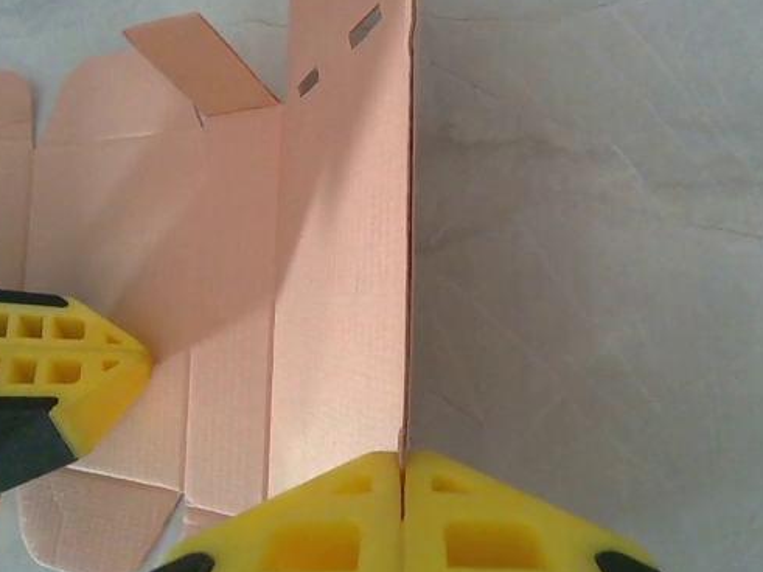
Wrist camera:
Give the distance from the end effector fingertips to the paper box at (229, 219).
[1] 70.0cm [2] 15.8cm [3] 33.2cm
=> 2
